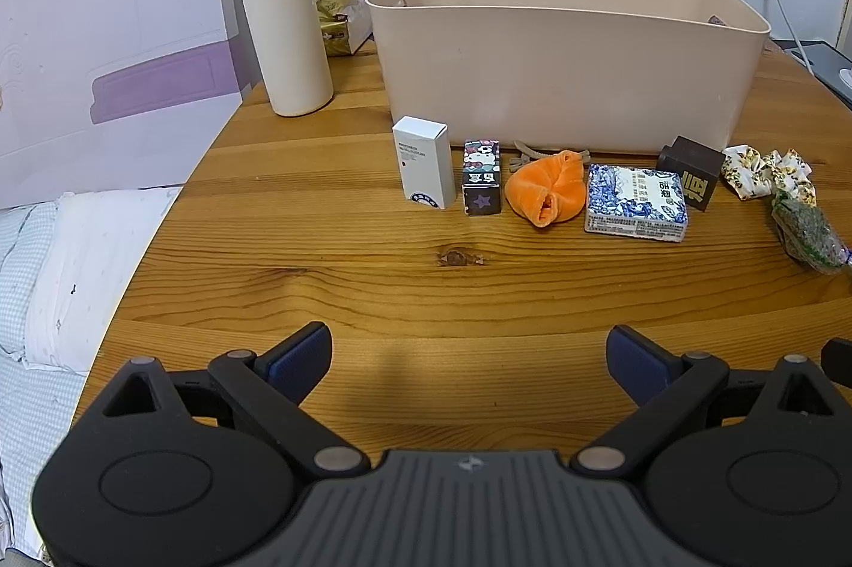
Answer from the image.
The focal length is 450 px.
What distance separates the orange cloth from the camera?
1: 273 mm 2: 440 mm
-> 1
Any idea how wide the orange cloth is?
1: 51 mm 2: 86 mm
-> 1
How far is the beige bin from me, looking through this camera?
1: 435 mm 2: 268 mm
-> 2
